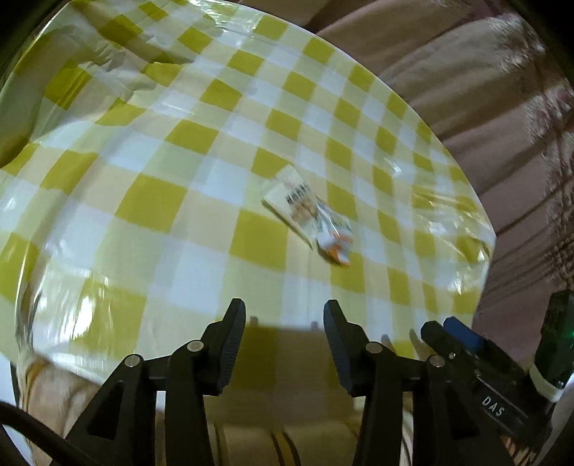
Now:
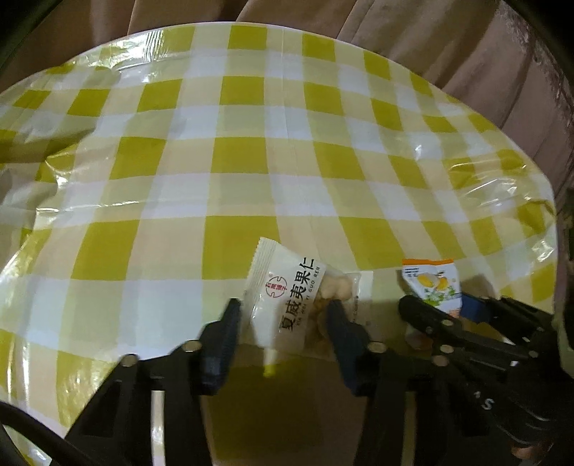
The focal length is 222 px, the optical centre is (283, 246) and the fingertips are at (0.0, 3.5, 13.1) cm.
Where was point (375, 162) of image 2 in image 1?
[362, 165]
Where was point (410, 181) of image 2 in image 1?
[381, 186]
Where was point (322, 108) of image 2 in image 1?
[343, 119]
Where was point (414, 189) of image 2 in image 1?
[381, 192]
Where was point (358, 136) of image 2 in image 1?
[358, 145]
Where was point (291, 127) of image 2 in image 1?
[318, 122]
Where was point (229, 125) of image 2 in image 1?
[282, 104]
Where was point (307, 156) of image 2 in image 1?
[320, 142]
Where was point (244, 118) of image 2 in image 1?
[293, 104]
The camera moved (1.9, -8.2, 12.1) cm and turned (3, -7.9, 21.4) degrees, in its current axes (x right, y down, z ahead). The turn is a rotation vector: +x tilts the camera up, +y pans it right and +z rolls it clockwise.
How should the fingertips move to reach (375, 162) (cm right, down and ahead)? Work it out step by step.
In image 1: (362, 165)
Lens distortion: too large to triangulate
Depth by eye ≈ 25.0 cm
Right of the camera ≈ 11.7 cm
Down from the camera ≈ -10.7 cm
From the fingertips = (right, down, depth) - fingertips = (11.7, -10.7, 25.0) - (0.0, 3.5, 13.1) = (11.7, -14.2, 11.9) cm
Between the fingers? no
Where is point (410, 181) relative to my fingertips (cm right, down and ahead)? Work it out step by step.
In image 1: (381, 186)
Lens distortion: too large to triangulate
Depth by eye ≈ 25.1 cm
Right of the camera ≈ 17.0 cm
Down from the camera ≈ -8.8 cm
From the fingertips = (right, down, depth) - fingertips = (17.0, -8.8, 25.1) - (0.0, 3.5, 13.1) = (17.0, -12.3, 12.0) cm
Between the fingers? no
